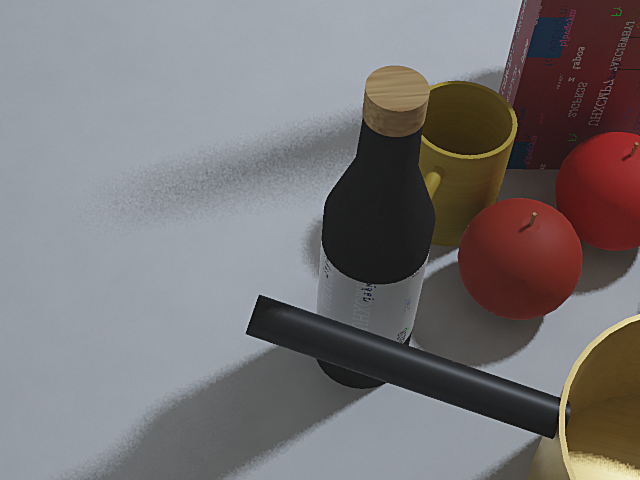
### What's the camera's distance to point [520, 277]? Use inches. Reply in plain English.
Close to 24.1 in.

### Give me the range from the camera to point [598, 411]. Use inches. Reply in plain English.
Somewhere near 24.5 in.

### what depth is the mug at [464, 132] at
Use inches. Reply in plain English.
Estimated at 27.6 in.

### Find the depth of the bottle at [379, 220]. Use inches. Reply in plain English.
I'd say 19.9 in.

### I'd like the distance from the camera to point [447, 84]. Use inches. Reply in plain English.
It's 26.2 in away.

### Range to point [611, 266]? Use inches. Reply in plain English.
Approximately 27.4 in.

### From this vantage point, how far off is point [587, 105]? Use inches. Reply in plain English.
Depth: 27.3 in.

